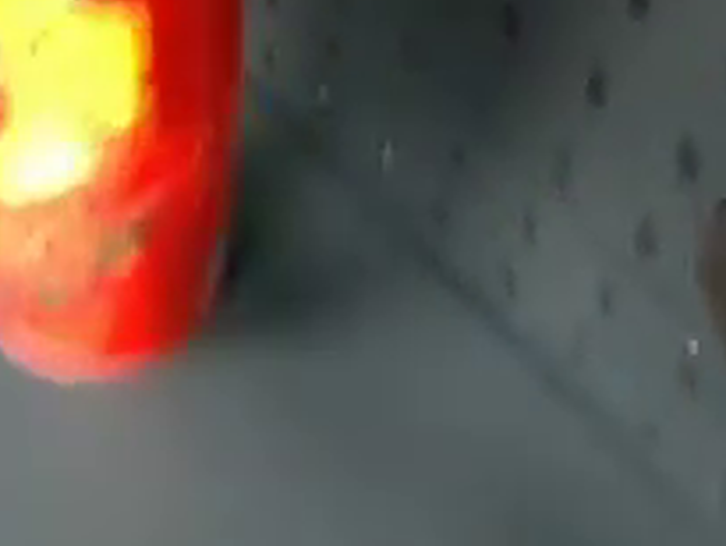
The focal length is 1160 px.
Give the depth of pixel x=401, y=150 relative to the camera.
I'd say 325 mm.
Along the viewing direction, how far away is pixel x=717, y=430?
Depth: 294 mm.
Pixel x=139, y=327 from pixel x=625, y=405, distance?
Best guess: 127 mm.
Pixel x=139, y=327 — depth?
About 291 mm from the camera.
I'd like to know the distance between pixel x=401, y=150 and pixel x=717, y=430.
Just about 107 mm.
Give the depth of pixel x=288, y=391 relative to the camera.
315 mm or so.
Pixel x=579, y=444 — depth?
I'd say 317 mm.
